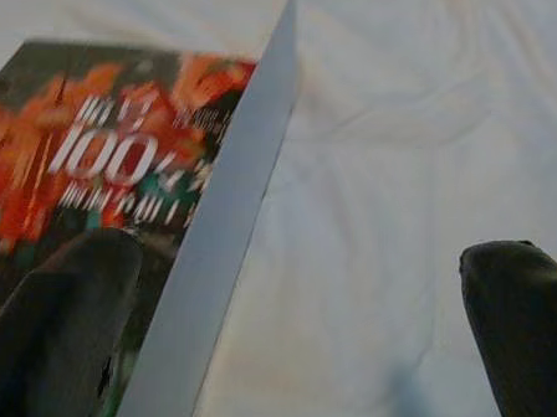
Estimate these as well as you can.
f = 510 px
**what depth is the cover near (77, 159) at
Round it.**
about 0.19 meters

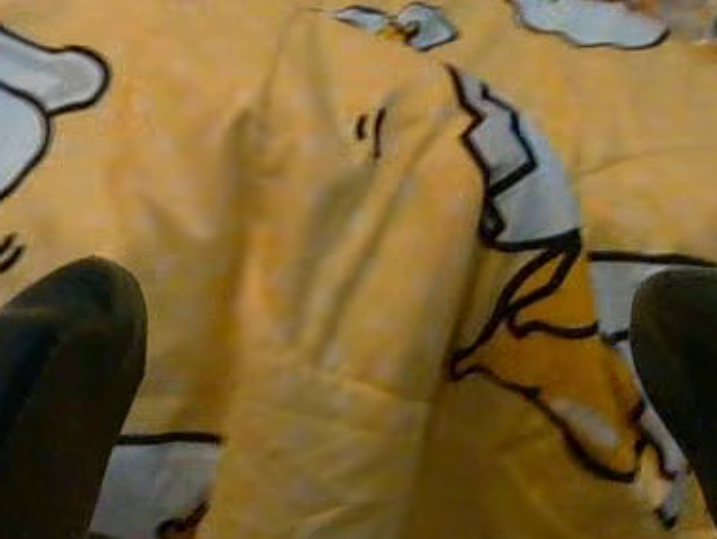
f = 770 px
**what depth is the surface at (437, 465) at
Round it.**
about 0.38 meters

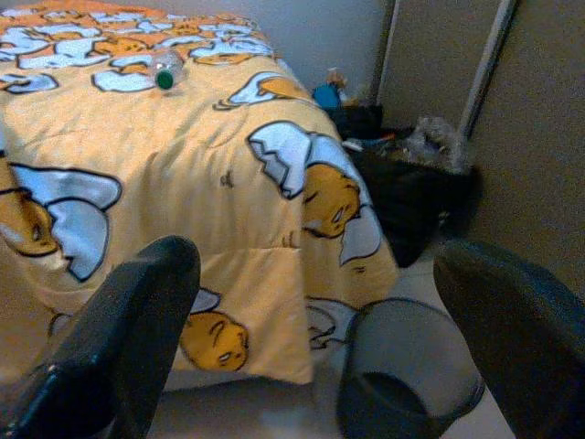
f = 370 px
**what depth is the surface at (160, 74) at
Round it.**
about 0.54 meters

